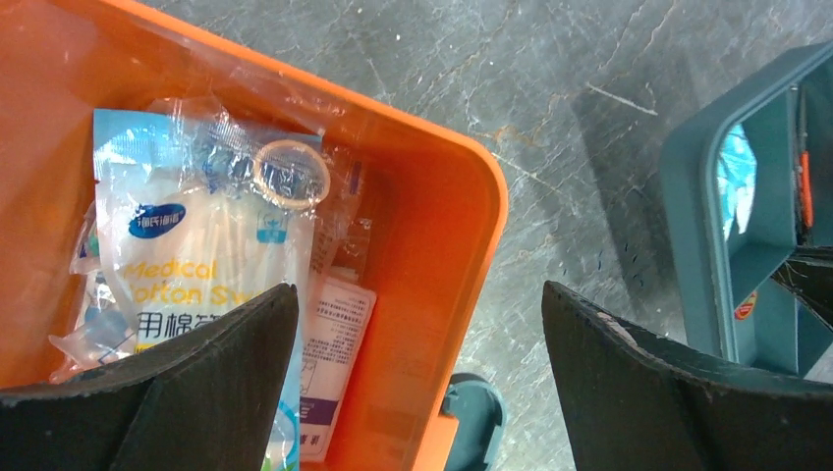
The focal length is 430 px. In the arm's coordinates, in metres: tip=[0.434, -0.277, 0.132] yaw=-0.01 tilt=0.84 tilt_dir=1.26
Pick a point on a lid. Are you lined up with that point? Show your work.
Lid: pixel (472, 402)
Spot straight below the gripper: (361, 251)
Offset right in the picture ≈ 0.027 m
Offset up in the picture ≈ -0.052 m
Picture right, in the arm's axes = (cos(yaw), sin(yaw)) = (cos(-0.01), sin(-0.01)) = (1.000, -0.010)
Picture up, in the arm's axes = (-sin(yaw), cos(yaw)) = (0.010, 1.000)
Move = offset right · picture right + offset up · picture up = 0.027 · (1.000, -0.010) + (-0.052) · (0.010, 1.000) = (0.026, -0.052) m
Goal = tip + move = (0.434, -0.277) + (0.026, -0.052) = (0.460, -0.329) m
Length of the move = √(0.026² + (-0.052)²) = 0.058 m
Lined up (within 0.02 m)? 0.058 ≥ 0.02, so no
